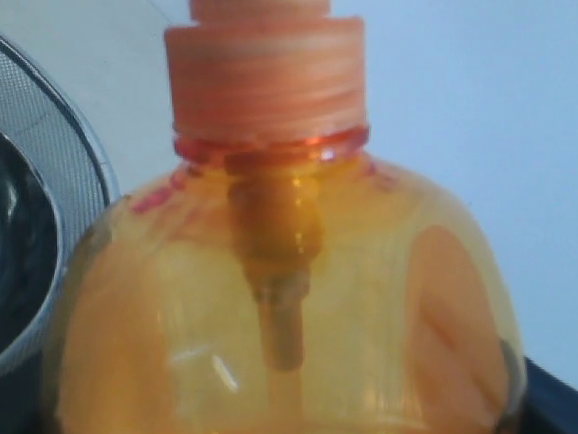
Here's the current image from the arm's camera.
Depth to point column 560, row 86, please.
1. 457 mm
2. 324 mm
1. 457 mm

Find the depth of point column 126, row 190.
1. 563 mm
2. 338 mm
2. 338 mm

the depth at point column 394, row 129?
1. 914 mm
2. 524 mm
2. 524 mm

